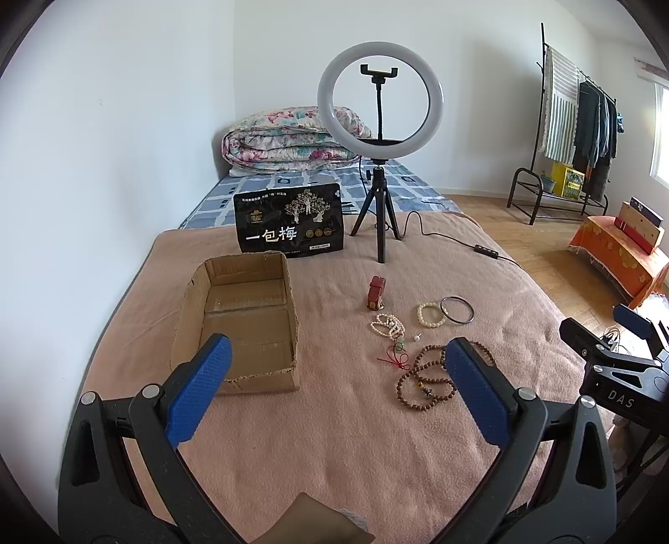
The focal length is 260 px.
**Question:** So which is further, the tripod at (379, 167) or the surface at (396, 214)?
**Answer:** the surface at (396, 214)

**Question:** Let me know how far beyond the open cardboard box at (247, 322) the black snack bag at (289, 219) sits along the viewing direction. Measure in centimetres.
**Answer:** 14.7 cm

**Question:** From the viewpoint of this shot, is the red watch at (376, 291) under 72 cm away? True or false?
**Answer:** true

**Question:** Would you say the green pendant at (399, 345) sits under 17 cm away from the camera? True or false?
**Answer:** false

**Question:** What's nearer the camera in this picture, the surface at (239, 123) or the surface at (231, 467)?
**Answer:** the surface at (231, 467)

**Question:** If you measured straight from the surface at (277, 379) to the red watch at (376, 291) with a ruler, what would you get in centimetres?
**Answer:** 21.6 cm

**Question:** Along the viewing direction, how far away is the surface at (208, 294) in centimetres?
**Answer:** 45.5 cm

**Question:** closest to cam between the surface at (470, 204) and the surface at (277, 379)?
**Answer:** the surface at (277, 379)

